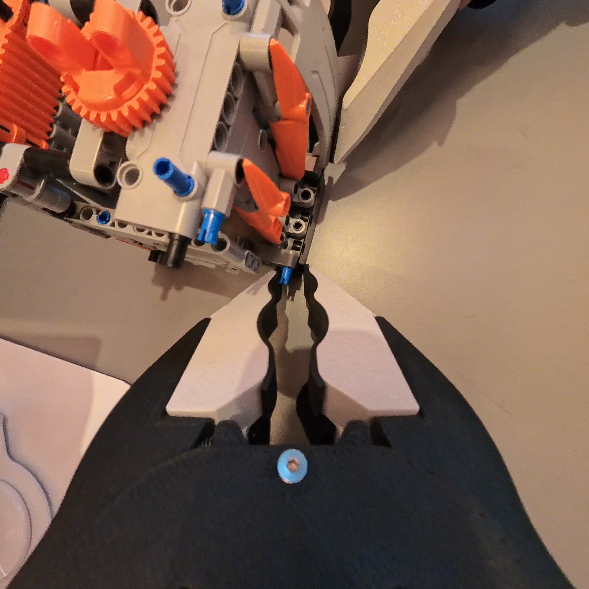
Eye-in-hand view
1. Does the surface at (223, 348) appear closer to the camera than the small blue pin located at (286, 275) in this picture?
yep
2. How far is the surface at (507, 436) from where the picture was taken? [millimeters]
about 133 mm
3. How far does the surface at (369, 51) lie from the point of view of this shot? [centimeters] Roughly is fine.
about 9 cm
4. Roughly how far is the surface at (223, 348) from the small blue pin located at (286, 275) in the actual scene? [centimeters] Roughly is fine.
about 6 cm
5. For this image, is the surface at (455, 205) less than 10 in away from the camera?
yep
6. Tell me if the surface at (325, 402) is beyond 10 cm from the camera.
nope
